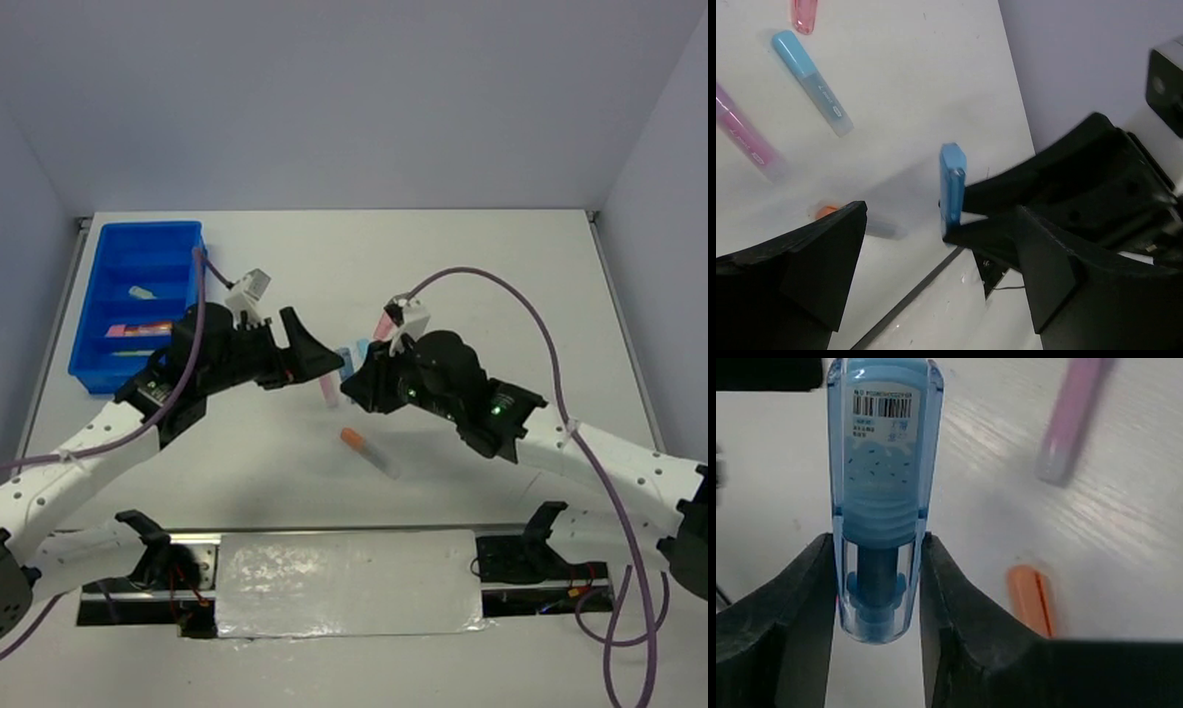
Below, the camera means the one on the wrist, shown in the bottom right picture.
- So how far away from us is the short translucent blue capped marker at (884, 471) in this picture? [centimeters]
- 12.1 cm
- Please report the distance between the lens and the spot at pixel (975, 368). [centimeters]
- 34.4 cm
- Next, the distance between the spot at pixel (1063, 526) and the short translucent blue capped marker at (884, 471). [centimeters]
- 20.5 cm
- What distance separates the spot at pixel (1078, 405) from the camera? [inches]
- 11.8 in
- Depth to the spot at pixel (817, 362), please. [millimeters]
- 162 mm
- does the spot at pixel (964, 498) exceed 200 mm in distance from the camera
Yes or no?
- yes
